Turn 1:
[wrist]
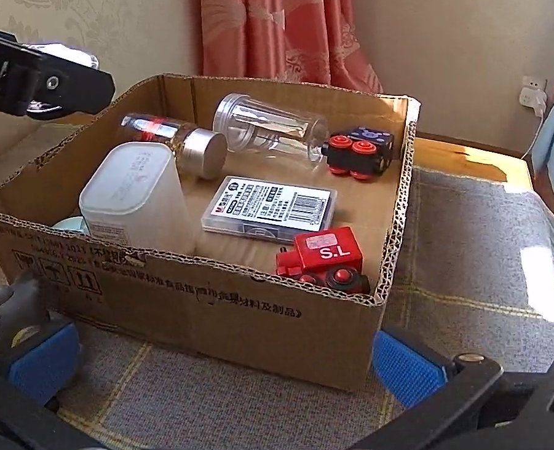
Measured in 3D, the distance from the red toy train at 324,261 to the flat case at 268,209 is 3.0 inches.
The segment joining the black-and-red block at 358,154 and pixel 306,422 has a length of 8.7 inches.
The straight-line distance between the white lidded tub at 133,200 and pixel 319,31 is 36.9 inches.
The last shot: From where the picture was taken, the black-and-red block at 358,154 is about 14.6 inches away.
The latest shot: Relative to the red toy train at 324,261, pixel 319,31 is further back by 30.2 inches.
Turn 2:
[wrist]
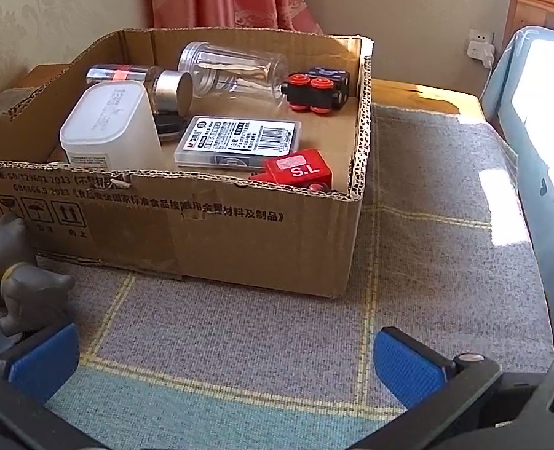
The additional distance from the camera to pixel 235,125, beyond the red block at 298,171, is 2.7 inches.
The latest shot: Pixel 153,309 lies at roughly 10.3 inches from the camera.
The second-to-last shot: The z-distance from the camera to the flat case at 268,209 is 12.8 inches.
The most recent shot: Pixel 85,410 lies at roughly 8.3 inches from the camera.
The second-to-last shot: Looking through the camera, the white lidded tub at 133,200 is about 9.1 inches away.
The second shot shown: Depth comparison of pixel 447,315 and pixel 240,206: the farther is pixel 447,315.
